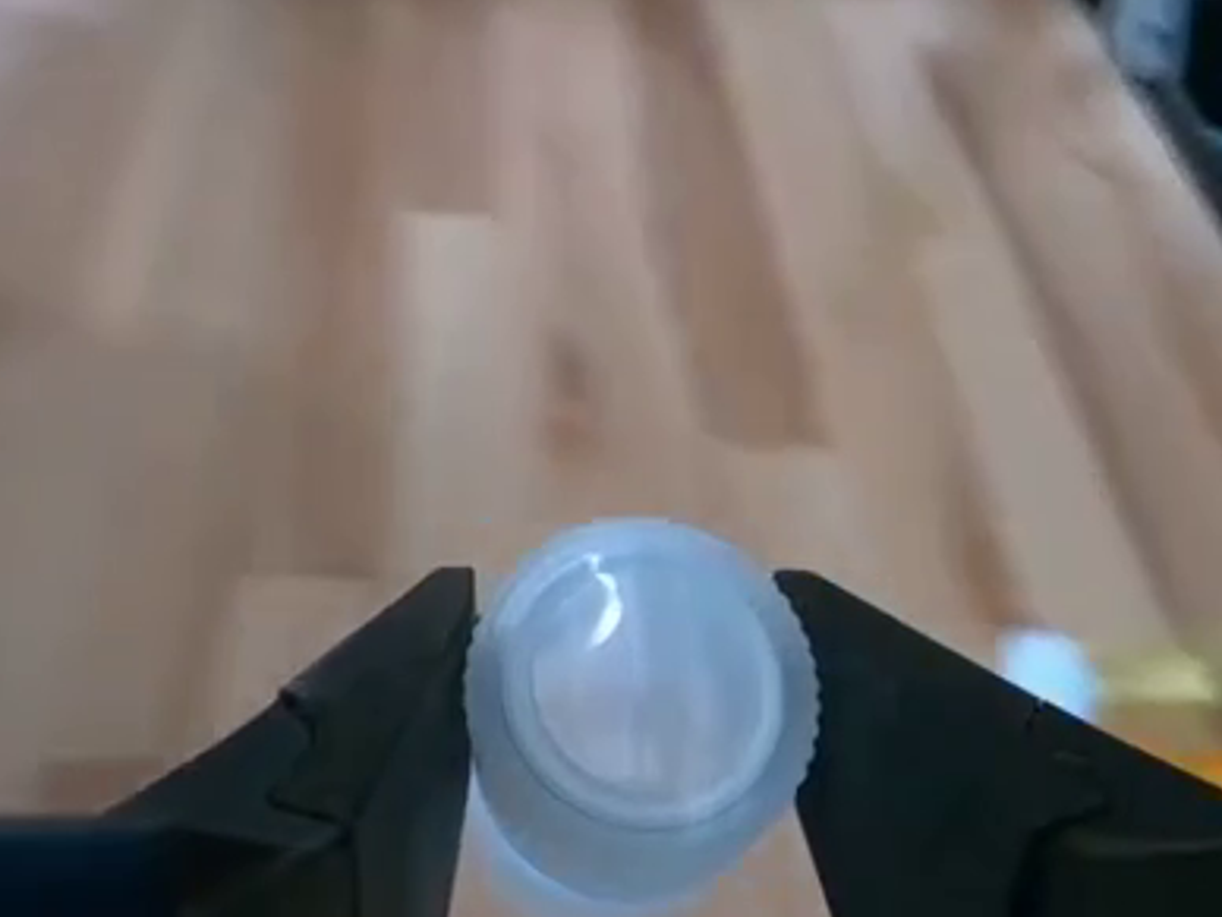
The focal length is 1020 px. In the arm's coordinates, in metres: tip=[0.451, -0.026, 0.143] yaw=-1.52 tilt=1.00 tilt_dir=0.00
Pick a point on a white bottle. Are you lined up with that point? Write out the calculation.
White bottle: pixel (634, 704)
Where the gripper would land, going straight down: (642, 621)
Gap right in the image ≈ -0.003 m
Gap up in the image ≈ -0.016 m
Image right, in the arm's axes = (cos(yaw), sin(yaw)) = (cos(-1.52), sin(-1.52)) = (0.051, -0.999)
Image up, in the arm's axes = (-sin(yaw), cos(yaw)) = (0.999, 0.051)
Move = gap right * image right + gap up * image up = -0.003 * (0.051, -0.999) + (-0.016) * (0.999, 0.051) = (-0.016, 0.002) m
New position = tip + move = (0.451, -0.026) + (-0.016, 0.002) = (0.435, -0.024) m
Length of the move = sqrt((-0.016)^2 + 0.002^2) = 0.016 m
Lined up (within 0.02 m)? 0.016 < 0.02, so yes
